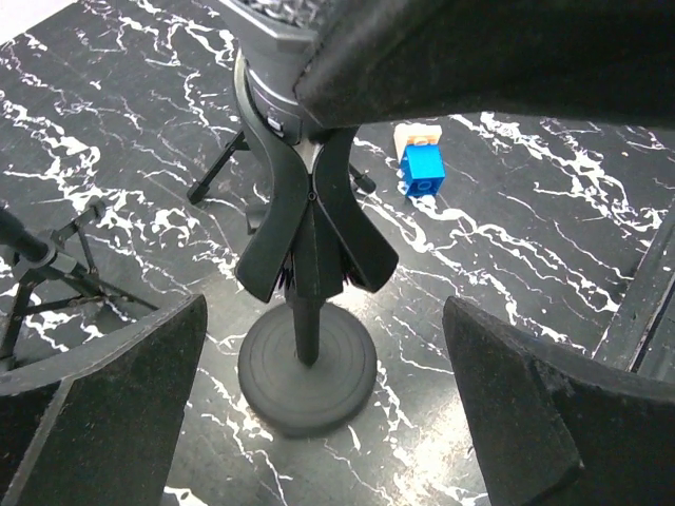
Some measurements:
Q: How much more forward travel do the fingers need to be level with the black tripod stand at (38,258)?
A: Approximately 88 mm
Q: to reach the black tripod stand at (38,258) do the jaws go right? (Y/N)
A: N
